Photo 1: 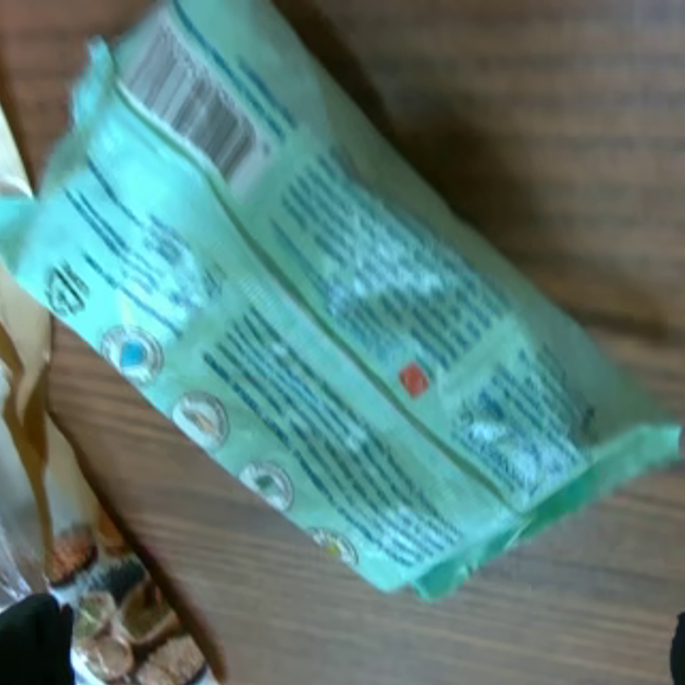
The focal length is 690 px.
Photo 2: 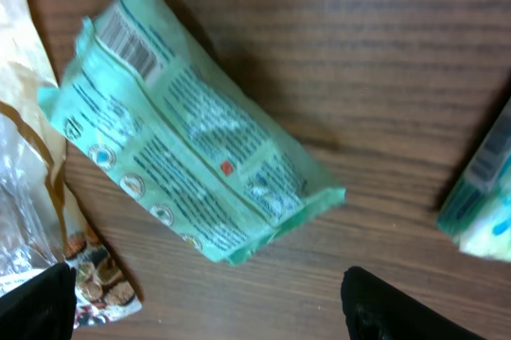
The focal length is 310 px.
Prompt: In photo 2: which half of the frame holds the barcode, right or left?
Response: left

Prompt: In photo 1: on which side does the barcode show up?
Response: left

